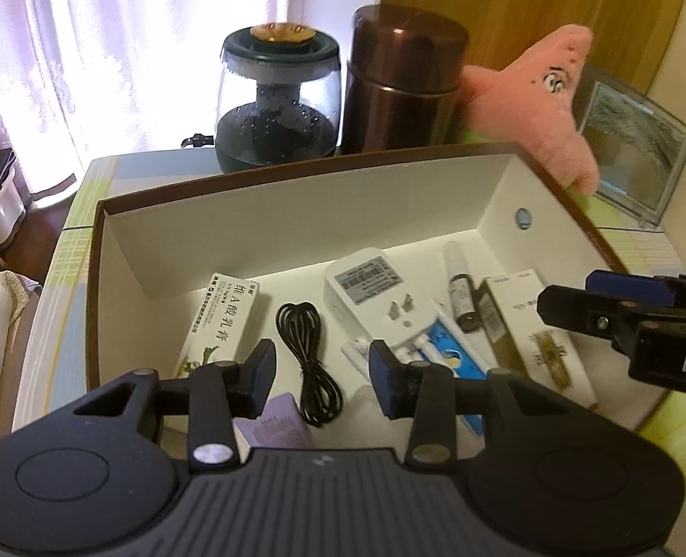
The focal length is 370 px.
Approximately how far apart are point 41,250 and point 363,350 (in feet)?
5.143

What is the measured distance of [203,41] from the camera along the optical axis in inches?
39.22

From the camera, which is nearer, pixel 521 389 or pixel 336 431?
pixel 521 389

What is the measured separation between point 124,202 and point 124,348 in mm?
93

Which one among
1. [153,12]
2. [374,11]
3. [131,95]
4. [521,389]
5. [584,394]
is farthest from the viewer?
[131,95]

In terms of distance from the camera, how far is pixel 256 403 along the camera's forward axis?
0.105 m

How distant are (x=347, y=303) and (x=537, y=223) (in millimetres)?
188

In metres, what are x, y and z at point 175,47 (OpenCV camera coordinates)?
(-0.557, -0.774, 0.981)

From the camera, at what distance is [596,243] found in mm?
244

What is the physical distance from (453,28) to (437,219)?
186 mm

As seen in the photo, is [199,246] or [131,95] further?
[131,95]

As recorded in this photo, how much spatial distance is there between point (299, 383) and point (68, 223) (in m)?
0.304

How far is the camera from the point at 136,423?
6.5 centimetres

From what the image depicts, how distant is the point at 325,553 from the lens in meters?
0.041

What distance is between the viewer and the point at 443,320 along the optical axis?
0.955 ft

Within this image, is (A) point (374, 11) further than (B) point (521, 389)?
Yes

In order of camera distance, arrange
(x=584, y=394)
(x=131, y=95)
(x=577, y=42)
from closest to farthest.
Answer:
(x=584, y=394) < (x=577, y=42) < (x=131, y=95)

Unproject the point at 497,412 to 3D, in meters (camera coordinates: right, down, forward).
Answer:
(0.036, 0.032, 0.078)

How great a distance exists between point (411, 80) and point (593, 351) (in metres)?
0.282

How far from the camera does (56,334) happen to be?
25.4cm

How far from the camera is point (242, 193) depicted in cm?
23.5

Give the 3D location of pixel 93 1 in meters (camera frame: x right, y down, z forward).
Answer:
(-0.795, -0.884, 0.737)

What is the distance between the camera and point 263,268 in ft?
1.015
